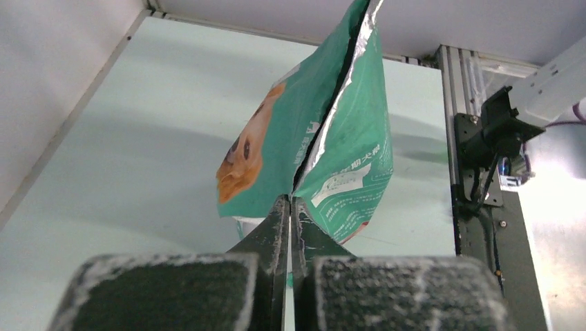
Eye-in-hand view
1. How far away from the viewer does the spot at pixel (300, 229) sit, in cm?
It's roughly 9.8 centimeters from the lens.
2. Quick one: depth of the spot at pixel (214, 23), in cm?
Approximately 74.7 centimeters.
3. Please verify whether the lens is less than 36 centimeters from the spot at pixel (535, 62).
nope
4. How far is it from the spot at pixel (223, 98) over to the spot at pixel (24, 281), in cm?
They're about 42.5 centimeters apart.
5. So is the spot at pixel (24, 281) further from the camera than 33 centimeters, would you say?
yep
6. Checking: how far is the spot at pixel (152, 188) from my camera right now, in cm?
That's 49.8 centimeters.
